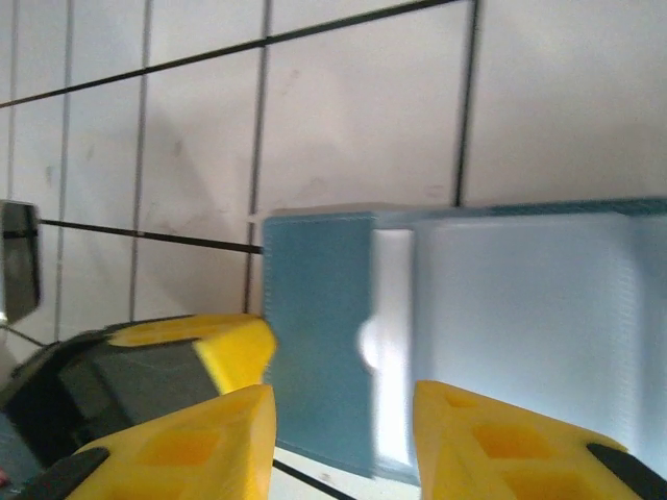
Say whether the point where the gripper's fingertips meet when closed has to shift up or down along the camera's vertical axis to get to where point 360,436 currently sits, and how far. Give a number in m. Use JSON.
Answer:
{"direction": "down", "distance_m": 0.038}

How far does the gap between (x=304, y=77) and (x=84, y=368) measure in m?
0.146

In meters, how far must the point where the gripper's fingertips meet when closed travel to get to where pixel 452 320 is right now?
0.067

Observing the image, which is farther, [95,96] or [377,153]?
[95,96]

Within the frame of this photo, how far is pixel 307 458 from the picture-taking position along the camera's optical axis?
0.183 m

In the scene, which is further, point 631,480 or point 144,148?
point 144,148

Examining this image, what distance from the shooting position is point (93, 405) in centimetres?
14.4

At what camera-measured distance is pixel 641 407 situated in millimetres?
117

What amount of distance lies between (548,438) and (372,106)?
135mm

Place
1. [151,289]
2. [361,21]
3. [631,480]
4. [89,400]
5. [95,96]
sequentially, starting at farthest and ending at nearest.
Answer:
[95,96] → [151,289] → [361,21] → [89,400] → [631,480]

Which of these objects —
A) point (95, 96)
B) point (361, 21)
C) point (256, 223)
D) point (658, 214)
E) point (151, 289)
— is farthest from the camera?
point (95, 96)

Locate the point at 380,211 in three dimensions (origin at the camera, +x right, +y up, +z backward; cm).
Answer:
(1.9, 1.7, -16.3)

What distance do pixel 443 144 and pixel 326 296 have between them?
7.5cm

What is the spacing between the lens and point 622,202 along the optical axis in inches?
4.69

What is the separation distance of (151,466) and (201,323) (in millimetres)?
125

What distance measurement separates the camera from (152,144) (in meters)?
0.245

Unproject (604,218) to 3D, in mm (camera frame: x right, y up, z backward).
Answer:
(81, 11, -122)

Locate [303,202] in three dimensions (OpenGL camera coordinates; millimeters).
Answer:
(-13, 23, -184)

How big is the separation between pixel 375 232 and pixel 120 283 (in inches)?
7.37

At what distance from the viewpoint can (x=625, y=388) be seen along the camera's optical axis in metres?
0.119

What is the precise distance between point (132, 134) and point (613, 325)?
267mm

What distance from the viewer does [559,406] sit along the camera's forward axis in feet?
0.420

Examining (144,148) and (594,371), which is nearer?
(594,371)

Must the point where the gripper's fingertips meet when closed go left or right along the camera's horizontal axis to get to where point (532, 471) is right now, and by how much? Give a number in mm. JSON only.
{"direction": "right", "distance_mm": 26}

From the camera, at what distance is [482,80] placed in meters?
0.141

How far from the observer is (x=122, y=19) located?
26.3 centimetres

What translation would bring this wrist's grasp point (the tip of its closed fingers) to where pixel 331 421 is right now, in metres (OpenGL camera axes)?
(-0.003, -0.035, -0.078)
